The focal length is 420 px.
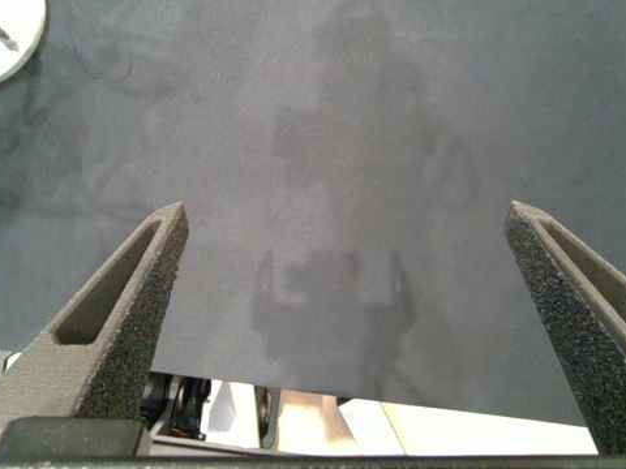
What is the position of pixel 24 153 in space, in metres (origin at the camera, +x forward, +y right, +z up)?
(0.345, -0.240, 0.068)

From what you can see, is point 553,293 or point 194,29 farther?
point 194,29

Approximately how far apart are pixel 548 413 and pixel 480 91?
264 millimetres

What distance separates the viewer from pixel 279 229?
343mm

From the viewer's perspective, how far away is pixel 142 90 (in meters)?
0.344

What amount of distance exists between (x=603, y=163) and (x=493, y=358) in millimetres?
179

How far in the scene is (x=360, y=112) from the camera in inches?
13.47

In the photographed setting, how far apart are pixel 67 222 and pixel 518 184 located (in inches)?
14.50

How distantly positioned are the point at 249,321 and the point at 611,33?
1.219 ft

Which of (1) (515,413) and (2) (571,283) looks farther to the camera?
(1) (515,413)

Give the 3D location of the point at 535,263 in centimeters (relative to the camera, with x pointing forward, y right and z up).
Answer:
(10.9, 5.7, -0.8)

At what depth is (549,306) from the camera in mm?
103

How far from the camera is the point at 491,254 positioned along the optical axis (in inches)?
13.40

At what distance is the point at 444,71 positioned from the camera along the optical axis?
0.342m

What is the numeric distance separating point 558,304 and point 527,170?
0.906 ft

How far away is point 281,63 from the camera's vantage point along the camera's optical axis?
1.126 ft

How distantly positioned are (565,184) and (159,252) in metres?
0.339

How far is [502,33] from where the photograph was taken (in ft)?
1.120

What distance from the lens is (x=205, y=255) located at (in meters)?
0.343

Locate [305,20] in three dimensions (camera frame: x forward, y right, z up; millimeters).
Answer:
(343, -6, 175)

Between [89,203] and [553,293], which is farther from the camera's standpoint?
[89,203]
